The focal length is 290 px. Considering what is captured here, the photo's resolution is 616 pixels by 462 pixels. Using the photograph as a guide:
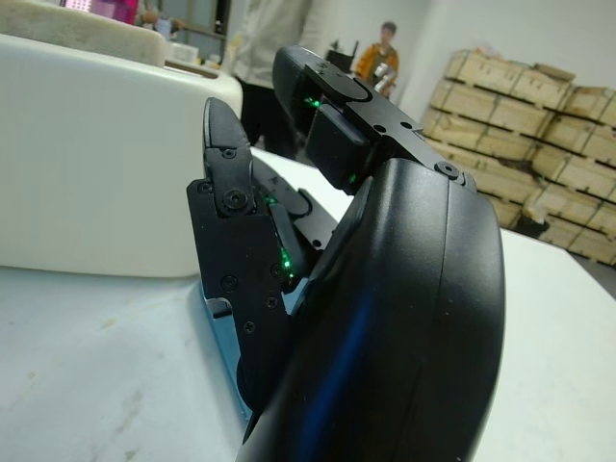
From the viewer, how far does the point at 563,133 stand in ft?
7.49

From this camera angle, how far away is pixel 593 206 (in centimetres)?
240.8

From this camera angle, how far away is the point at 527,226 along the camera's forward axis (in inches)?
101.41

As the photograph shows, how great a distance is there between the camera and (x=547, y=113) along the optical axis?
2.35 m

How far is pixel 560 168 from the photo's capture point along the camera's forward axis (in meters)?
2.31

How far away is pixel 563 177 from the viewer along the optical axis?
2.34m

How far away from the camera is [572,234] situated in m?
2.57

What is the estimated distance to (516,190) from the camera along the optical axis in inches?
101.64
